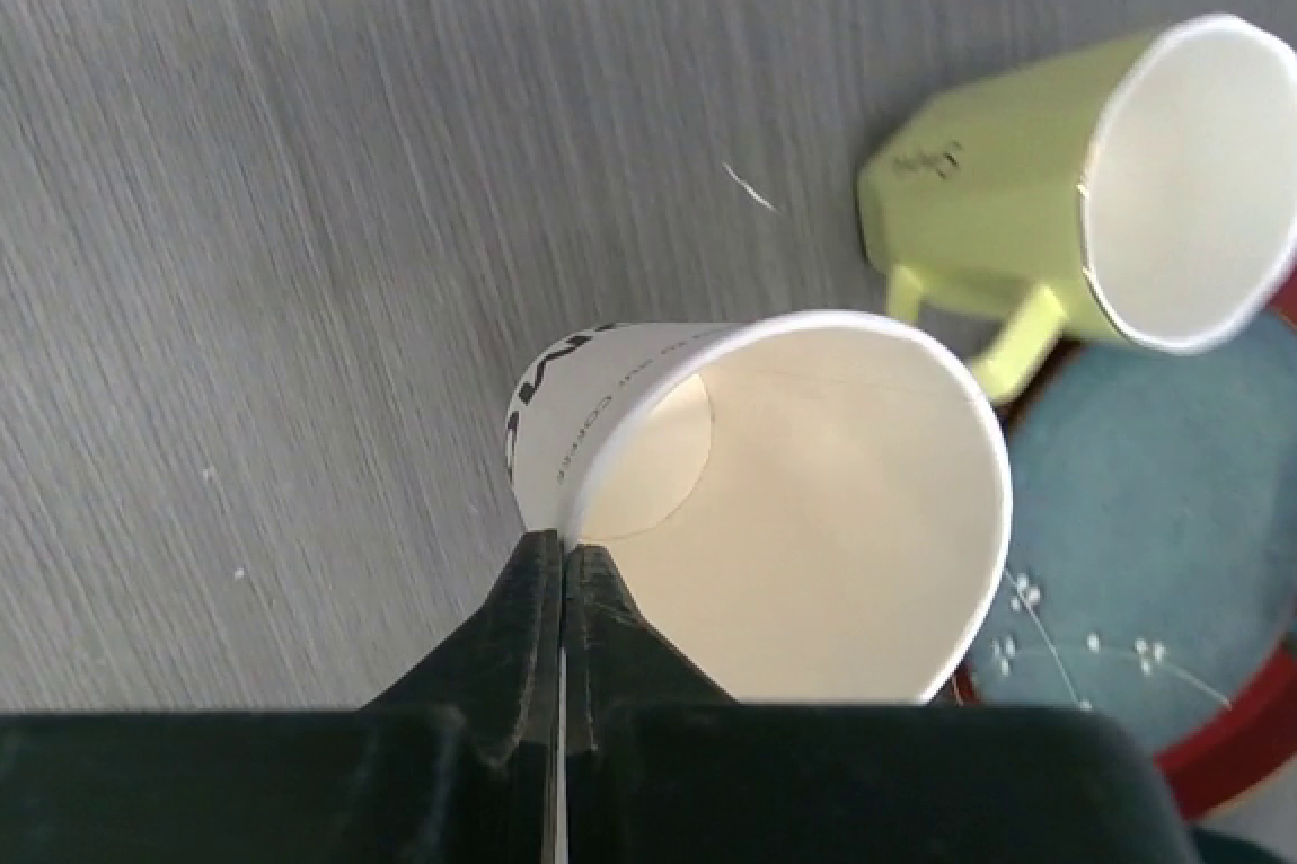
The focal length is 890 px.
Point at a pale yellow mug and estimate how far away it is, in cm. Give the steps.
Pixel: (1169, 219)
Edges: (1056, 59), (1133, 344)
Span in pixels = √((1133 − 1056)² + (344 − 59)²) = 295 px
Physical span ≈ 8.1 cm
Distance = focal length × physical span / span in pixels = 890 × 8.1 / 295 = 24.4 cm
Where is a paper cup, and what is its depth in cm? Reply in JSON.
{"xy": [792, 479], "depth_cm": 20.5}
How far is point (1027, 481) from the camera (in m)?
0.353
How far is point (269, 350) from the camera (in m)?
0.270
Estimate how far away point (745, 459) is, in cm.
21.9
